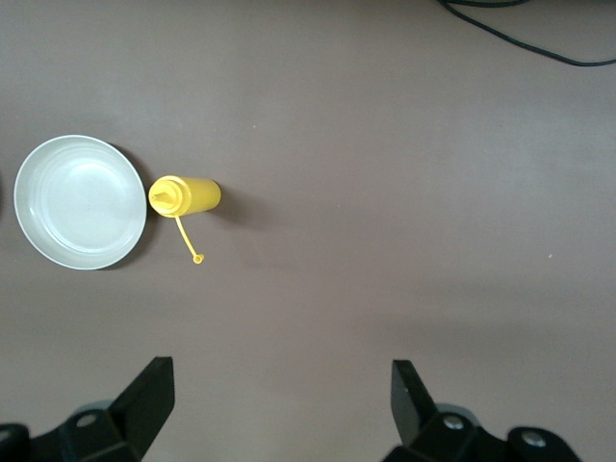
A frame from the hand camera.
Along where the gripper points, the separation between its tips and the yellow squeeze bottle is 281 mm.
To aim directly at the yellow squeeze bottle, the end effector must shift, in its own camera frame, up.
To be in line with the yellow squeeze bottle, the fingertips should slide 142 mm left.
